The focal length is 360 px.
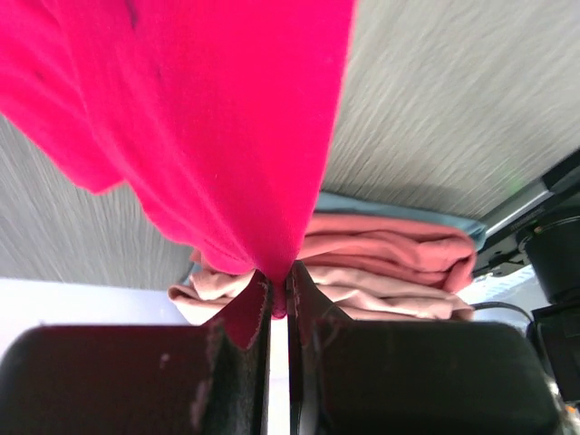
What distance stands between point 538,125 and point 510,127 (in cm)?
1.7

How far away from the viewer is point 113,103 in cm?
16.3

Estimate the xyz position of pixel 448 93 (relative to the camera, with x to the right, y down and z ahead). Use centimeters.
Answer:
(8.6, -6.9, 19.3)

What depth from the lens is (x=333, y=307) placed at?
0.093 metres

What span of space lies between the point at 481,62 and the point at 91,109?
0.637 ft

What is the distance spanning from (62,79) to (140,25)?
0.060 meters

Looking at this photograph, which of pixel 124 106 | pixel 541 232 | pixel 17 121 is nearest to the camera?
pixel 124 106

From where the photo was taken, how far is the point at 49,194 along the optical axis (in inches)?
10.09

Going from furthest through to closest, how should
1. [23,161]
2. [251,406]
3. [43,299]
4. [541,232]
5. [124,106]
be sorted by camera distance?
1. [43,299]
2. [541,232]
3. [23,161]
4. [124,106]
5. [251,406]

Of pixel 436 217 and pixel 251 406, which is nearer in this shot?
pixel 251 406

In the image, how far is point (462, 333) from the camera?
0.034 metres

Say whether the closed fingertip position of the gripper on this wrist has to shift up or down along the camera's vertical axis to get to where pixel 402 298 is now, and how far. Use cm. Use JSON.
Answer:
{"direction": "down", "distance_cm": 3.7}

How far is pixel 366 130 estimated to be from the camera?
215 millimetres

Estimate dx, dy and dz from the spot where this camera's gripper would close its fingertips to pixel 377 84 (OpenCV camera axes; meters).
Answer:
(0.049, -0.089, 0.038)

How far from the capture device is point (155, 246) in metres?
0.326

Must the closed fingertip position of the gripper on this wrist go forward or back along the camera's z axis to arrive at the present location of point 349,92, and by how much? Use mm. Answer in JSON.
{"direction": "forward", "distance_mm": 42}

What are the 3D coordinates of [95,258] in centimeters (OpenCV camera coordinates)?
(-18.9, 3.8, 34.3)

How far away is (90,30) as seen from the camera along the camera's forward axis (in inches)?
5.60

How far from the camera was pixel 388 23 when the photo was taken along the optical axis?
16.0cm

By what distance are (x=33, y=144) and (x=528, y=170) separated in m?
0.330

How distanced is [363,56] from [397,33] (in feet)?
0.059

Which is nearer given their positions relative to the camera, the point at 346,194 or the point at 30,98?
the point at 30,98

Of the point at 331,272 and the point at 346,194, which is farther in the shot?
the point at 346,194

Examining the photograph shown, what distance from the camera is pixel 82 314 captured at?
426mm

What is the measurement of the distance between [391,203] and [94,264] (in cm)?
28.9

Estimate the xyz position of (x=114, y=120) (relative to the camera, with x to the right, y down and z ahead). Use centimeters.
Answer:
(-8.5, -4.8, 17.0)

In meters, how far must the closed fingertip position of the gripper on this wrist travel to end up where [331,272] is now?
0.103
